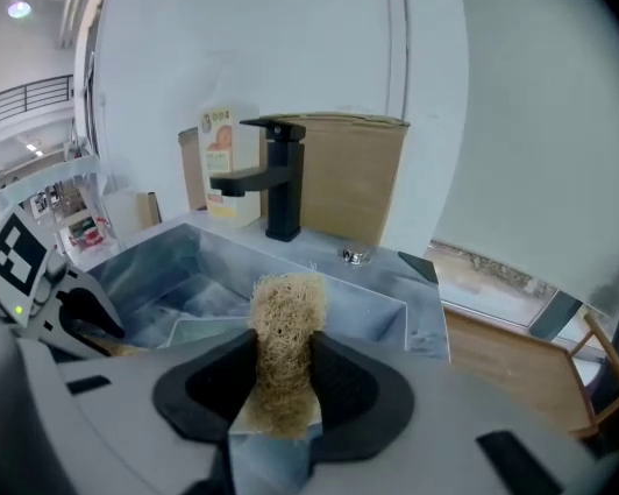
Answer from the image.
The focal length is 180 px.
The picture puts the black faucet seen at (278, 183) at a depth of 8.0 inches.
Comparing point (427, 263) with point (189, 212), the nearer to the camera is point (427, 263).
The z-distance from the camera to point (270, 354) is 3.8 inches.
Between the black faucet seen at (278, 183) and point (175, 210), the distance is 26.1 inches.
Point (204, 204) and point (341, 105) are 18.6 inches apart.
